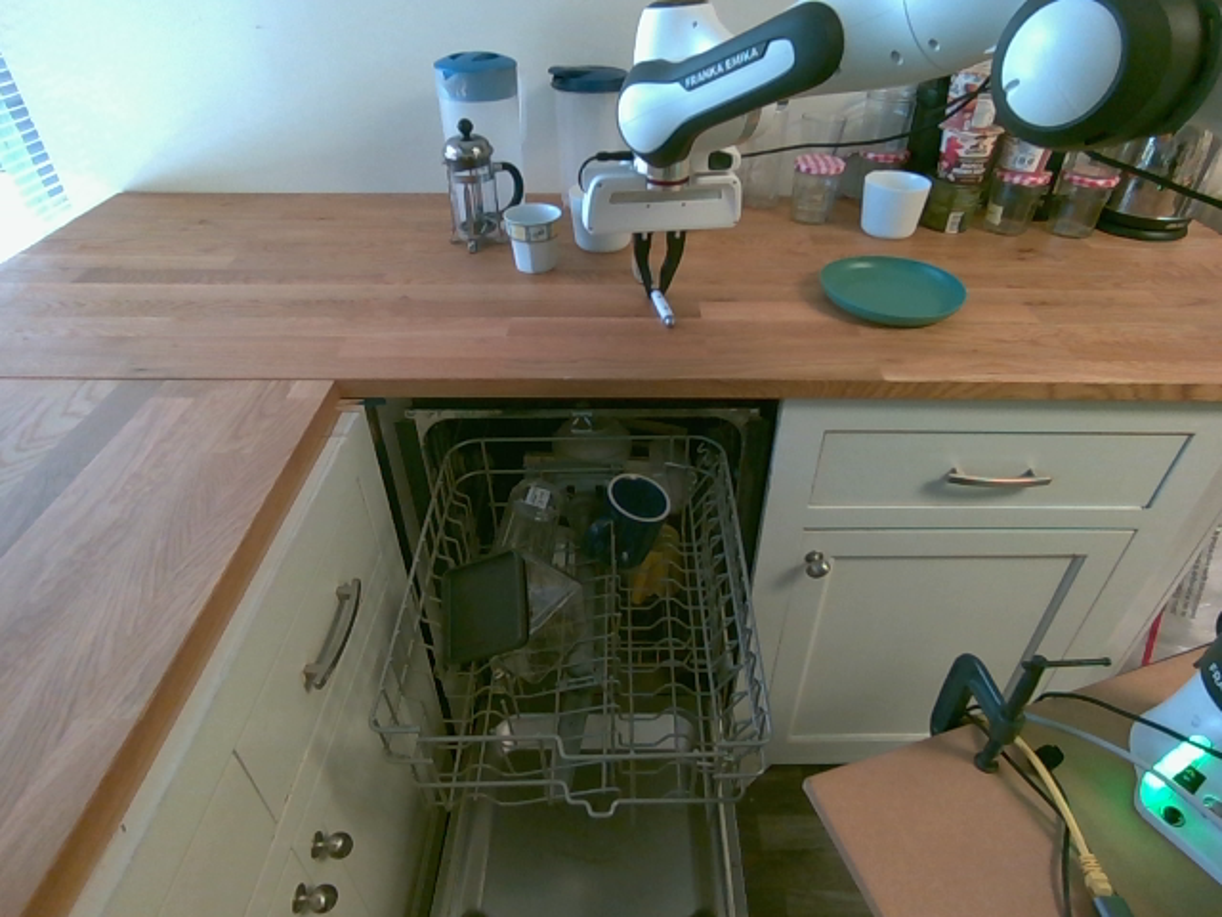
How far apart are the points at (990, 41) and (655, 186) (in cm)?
41.6
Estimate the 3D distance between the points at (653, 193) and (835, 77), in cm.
33.3
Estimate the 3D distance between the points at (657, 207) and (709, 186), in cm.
6.7
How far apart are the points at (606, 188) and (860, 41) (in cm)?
37.2
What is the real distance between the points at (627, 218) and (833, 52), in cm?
37.2
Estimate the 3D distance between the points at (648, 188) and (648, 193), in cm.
0.8
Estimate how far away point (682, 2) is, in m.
0.776
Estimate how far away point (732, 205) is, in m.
0.943
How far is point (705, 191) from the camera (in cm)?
93.0
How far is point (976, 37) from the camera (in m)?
0.551
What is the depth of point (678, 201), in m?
0.930
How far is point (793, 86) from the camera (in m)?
0.626
